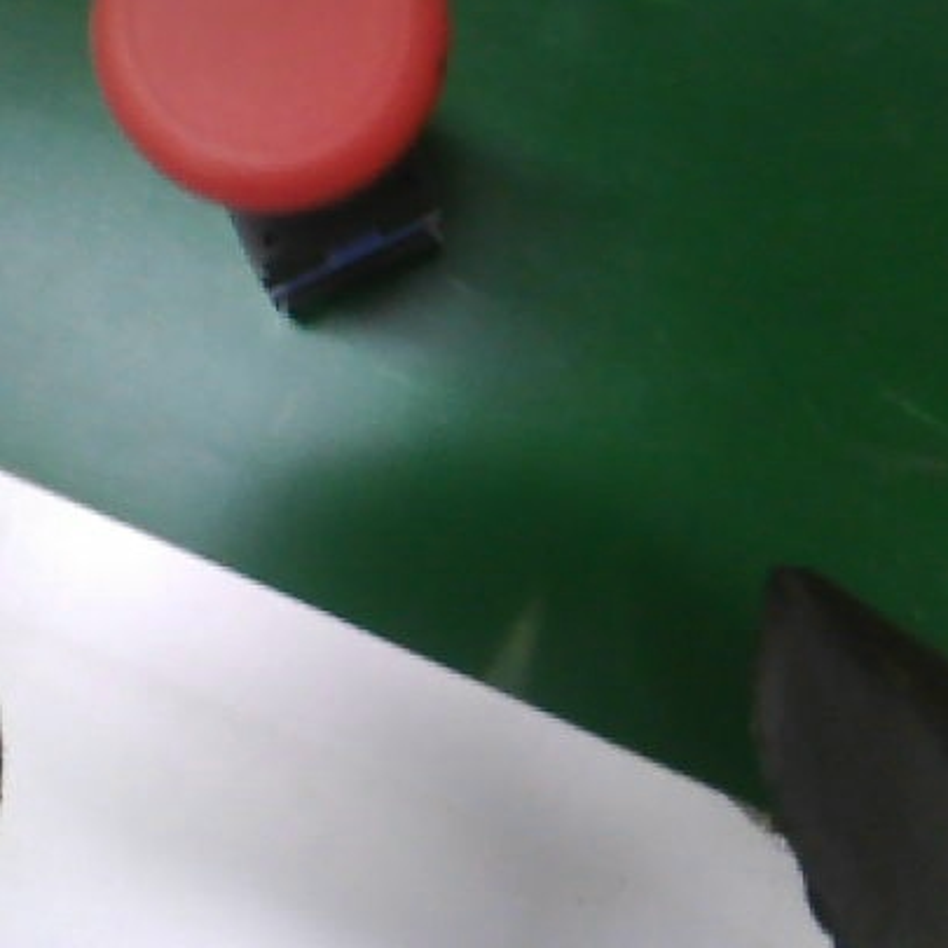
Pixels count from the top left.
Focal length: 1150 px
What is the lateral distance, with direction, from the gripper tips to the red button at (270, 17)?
12 mm to the left
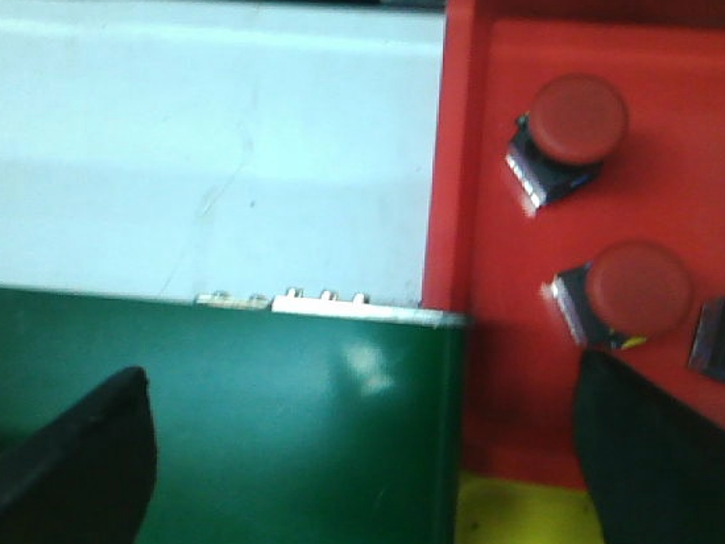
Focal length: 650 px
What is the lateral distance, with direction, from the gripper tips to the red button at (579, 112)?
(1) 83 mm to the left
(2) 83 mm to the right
2
